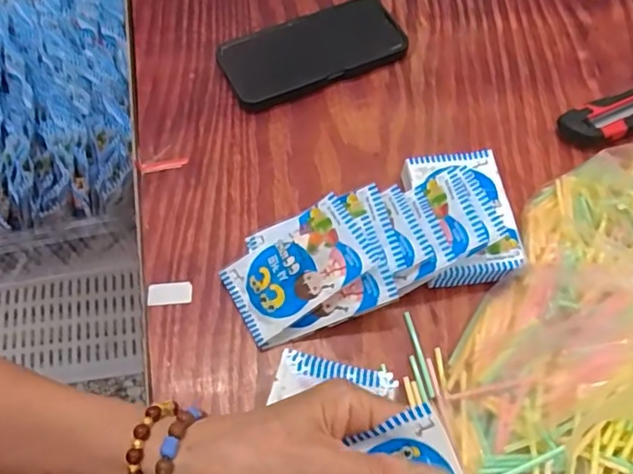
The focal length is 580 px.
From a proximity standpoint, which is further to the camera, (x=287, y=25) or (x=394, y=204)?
(x=287, y=25)

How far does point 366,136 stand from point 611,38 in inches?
10.45

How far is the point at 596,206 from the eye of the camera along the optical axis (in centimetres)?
43.1

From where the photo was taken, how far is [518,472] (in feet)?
1.17

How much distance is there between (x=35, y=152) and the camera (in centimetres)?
56.4

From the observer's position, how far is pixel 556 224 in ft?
1.44

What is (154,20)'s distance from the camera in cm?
57.5

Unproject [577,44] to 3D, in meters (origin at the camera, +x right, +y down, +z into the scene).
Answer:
(0.246, -0.181, 0.567)

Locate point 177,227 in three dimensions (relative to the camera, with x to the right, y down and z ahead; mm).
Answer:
(-112, -7, 460)

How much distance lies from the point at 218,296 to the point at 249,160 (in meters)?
0.13

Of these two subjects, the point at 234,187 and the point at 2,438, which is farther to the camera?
the point at 234,187

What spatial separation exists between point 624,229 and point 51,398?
1.250ft

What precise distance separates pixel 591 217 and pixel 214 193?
28.9cm

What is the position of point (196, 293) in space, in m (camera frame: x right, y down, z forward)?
(-0.090, 0.043, 0.430)

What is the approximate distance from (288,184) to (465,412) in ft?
0.74

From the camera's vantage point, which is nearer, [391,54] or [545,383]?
[545,383]

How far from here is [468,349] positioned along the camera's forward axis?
400mm

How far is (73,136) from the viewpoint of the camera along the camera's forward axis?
21.81 inches

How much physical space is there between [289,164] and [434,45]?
0.19 meters

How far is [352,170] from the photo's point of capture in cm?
49.0

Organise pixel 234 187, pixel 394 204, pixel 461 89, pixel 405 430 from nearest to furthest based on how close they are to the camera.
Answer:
pixel 405 430 → pixel 394 204 → pixel 234 187 → pixel 461 89

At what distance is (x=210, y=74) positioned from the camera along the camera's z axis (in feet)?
1.78

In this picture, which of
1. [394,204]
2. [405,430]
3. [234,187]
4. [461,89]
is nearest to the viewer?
[405,430]
